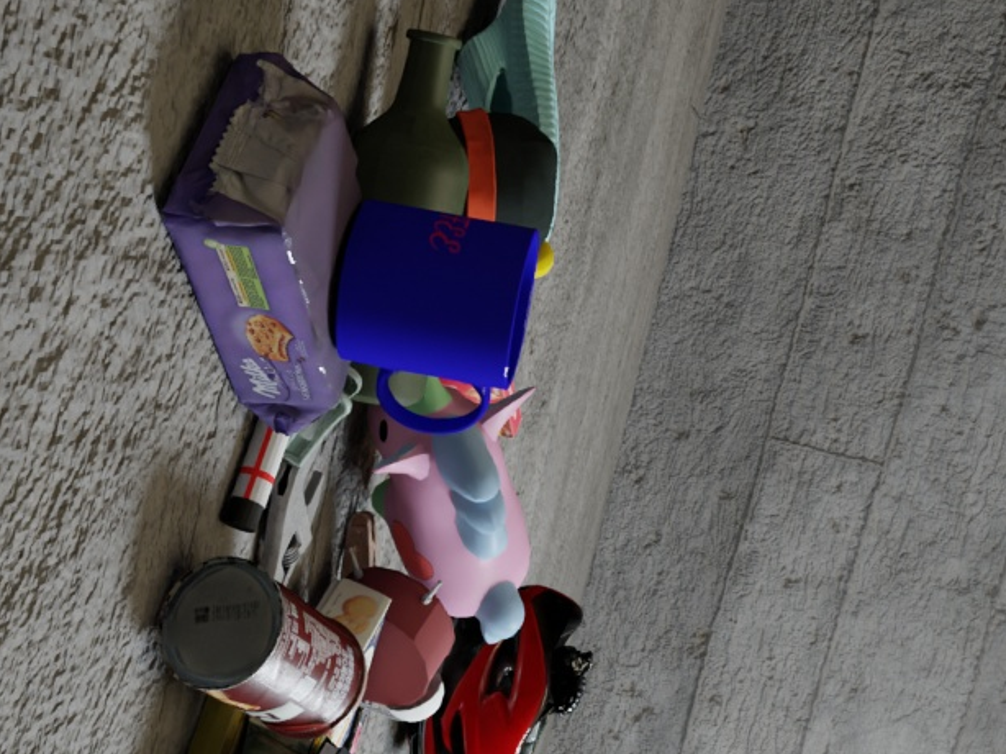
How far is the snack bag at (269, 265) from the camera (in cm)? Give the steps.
Opposite edges: (271, 52), (252, 413)
Physical size: about 17.4 cm
Size in pixels = sqrt((271 - 252)^2 + (413 - 52)^2) = 361 px
Focal length: about 1500 px
Depth = focal length * physical size / size in pixels = 1500 * 17.4 / 361 = 72.3 cm
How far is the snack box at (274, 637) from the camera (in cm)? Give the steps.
Opposite edges: (172, 590), (350, 714)
Physical size: about 11.5 cm
Size in pixels = sqrt((350 - 172)^2 + (714 - 590)^2) = 217 px
Depth = focal length * physical size / size in pixels = 1500 * 11.5 / 217 = 79.5 cm
